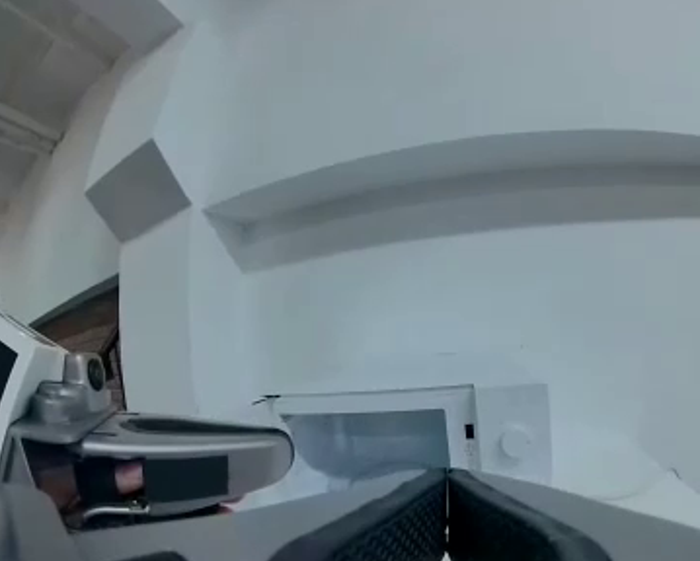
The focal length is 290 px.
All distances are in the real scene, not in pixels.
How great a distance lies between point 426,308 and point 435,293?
4.4 cm

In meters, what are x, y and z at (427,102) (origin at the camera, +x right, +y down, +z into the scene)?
(0.143, -0.391, 0.588)

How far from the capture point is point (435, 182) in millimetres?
719

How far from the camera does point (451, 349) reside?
0.637 metres

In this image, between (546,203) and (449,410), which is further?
(546,203)

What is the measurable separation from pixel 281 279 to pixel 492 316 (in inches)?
22.69

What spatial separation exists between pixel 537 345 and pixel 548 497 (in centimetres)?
61.3

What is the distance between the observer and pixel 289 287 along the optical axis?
85.1 cm

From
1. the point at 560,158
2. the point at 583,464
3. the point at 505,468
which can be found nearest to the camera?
the point at 505,468

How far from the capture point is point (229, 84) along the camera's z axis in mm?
880

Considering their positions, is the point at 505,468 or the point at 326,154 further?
the point at 326,154

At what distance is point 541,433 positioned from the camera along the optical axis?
0.895ft

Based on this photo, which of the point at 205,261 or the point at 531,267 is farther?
the point at 205,261

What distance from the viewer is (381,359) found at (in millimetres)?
707

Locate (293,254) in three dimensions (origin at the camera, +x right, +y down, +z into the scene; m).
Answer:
(-0.158, -0.073, 0.862)

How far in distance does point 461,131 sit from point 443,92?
0.377 ft

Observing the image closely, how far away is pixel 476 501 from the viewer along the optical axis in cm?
6.8

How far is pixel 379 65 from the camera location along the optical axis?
2.166 ft

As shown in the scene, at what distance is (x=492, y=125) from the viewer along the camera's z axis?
1.711 feet

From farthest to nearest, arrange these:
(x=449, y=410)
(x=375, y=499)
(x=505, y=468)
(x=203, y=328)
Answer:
1. (x=203, y=328)
2. (x=449, y=410)
3. (x=505, y=468)
4. (x=375, y=499)

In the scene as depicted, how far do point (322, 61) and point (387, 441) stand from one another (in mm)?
969

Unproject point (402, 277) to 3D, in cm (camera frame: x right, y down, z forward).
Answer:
(12.5, -0.8, 71.6)

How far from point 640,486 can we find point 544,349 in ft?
1.162
